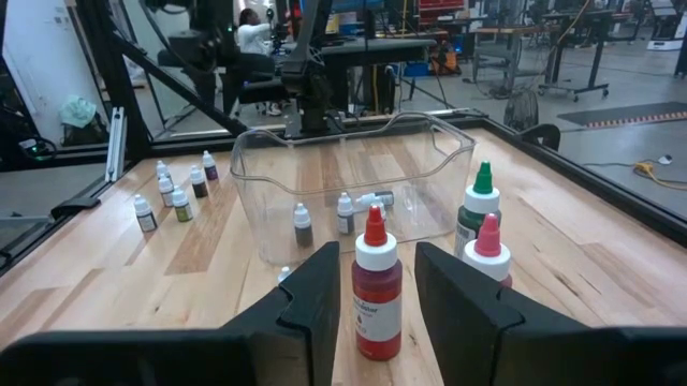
The distance from the gripper fingertips to the red bottle is what? -> About 0.123 metres.
